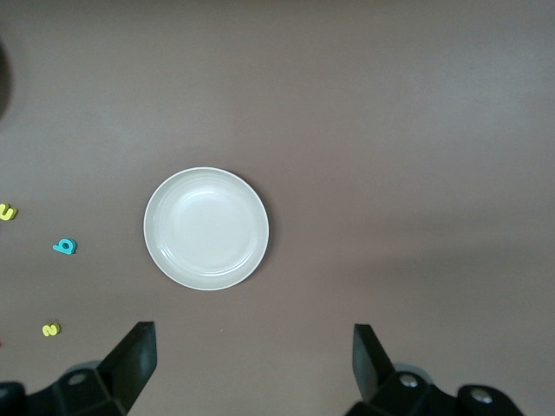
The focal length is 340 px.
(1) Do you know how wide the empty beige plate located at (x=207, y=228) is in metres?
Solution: 0.200 m
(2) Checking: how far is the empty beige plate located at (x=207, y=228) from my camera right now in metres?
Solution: 0.547 m
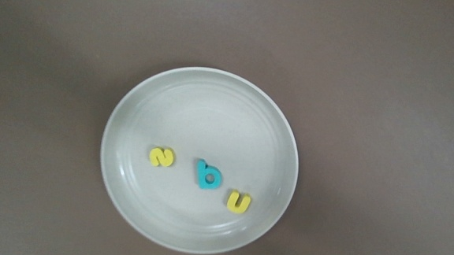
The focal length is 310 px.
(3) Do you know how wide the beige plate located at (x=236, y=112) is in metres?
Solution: 0.200 m
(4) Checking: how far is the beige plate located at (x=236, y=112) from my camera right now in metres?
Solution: 0.310 m
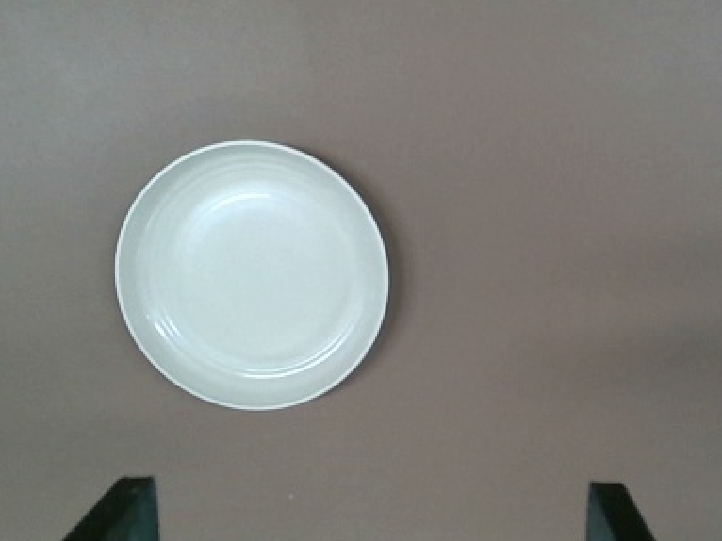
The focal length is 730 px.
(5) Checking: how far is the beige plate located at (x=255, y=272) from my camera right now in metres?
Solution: 0.544 m
